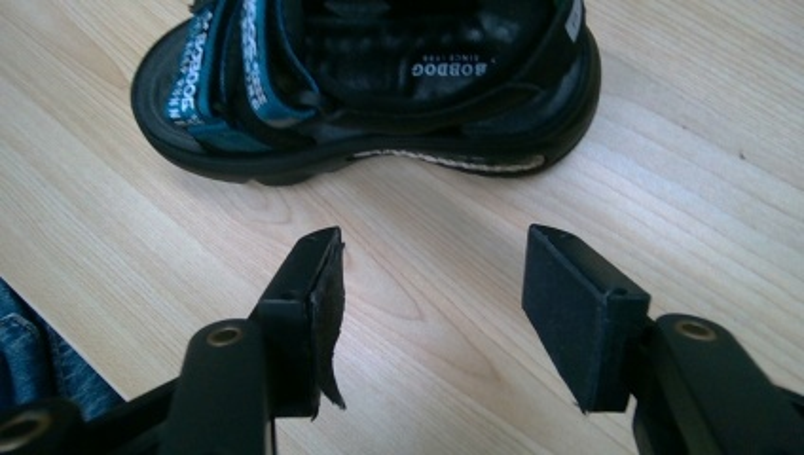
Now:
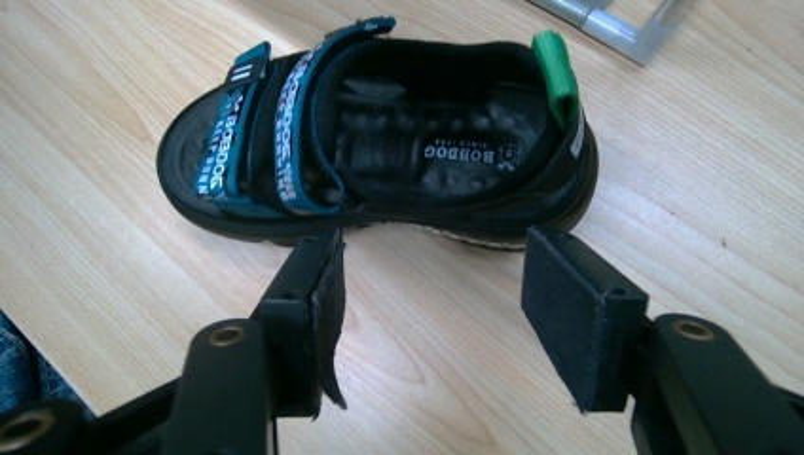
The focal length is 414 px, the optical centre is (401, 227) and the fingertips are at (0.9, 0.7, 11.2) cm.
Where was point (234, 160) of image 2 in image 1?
[205, 79]
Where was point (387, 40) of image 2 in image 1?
out of view
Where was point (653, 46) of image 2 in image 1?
out of view
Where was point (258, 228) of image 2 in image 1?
[242, 165]
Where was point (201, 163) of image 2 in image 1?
[172, 87]
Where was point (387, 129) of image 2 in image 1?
[372, 51]
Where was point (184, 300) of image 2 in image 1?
[174, 249]
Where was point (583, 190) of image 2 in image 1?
[584, 98]
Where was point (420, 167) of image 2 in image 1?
[408, 88]
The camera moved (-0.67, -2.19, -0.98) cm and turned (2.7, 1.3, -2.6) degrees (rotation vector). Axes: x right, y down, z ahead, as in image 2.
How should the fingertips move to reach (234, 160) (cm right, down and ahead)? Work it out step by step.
In image 1: (205, 79)
Lens distortion: small
Corrected for the turn = (205, 79) rotated by (-2.7, -1.3, 2.6) degrees = (203, 90)
Shift in y = 90 - 160 = -70 px
Pixels from centre = 90 - 227 = -137 px
Depth = (focal length * move down - pixels from centre * move ahead) / shift = (414 * (-2.19) - (-137) * (-0.98)) / (-70) = (-906.66 - 134.26) / (-70) = -1040.92 / (-70) = 14.9 cm
Right of the camera = (x - centre x) * depth / focal length = (234 - 401) * 14.9 / 414 = -6.0 cm
Down from the camera = (y - centre y) * depth / focal length = (160 - 227) * 14.9 / 414 = -2.4 cm
From the fingertips = (right, down, depth) - fingertips = (-6.0, -2.4, 14.9) - (0.9, 0.7, 11.2) = (-6.9, -3.1, 3.7) cm
Between the fingers? no
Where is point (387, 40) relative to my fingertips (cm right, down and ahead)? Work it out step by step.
In image 1: out of view, so can't triangulate
Depth ~ 13.6 cm
Right of the camera = (x - centre x) * depth / focal length = (387 - 401) * 13.6 / 414 = -0.5 cm
Down from the camera = (y - centre y) * depth / focal length = (40 - 227) * 13.6 / 414 = -6.1 cm
From the fingertips = (right, down, depth) - fingertips = (-0.5, -6.1, 13.6) - (0.9, 0.7, 11.2) = (-1.4, -6.8, 2.4) cm
Between the fingers? no
